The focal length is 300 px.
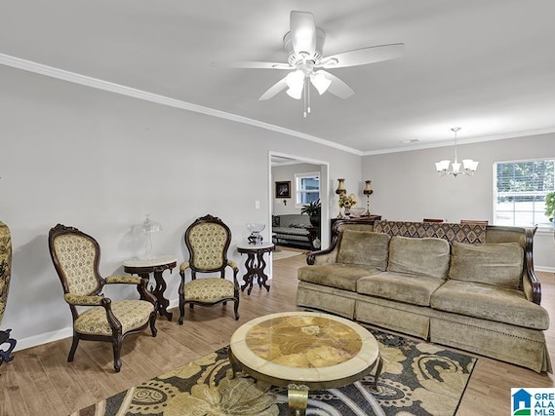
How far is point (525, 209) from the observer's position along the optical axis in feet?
19.4

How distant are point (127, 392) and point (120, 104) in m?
2.86

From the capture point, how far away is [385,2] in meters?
1.95

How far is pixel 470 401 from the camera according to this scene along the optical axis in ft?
6.67

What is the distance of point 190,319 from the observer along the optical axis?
3.46 meters

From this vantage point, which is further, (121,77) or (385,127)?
(385,127)

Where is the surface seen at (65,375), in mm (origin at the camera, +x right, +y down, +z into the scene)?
(-1650, 1307, 2327)

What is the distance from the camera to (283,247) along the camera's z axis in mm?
8715

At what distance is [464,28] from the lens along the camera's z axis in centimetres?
228

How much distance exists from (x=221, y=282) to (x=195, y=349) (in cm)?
91

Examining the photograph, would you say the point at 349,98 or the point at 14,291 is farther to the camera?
the point at 349,98

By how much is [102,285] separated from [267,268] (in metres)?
2.71

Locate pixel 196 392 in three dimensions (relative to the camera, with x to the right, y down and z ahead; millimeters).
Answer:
(-570, 1296, 2117)

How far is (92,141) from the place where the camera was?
3.16 meters

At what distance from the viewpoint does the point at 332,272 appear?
3.62 m

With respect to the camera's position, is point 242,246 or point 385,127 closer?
point 242,246

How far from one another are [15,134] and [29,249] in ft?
3.48

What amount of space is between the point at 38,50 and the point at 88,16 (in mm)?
846

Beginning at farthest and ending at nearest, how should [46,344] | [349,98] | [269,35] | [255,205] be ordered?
[255,205] > [349,98] > [46,344] > [269,35]

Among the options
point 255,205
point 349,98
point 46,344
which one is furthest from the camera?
point 255,205

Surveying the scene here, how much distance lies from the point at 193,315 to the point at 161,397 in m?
1.54

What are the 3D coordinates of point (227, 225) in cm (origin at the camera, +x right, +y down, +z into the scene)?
(-75, 26, 453)

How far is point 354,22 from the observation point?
7.10 feet
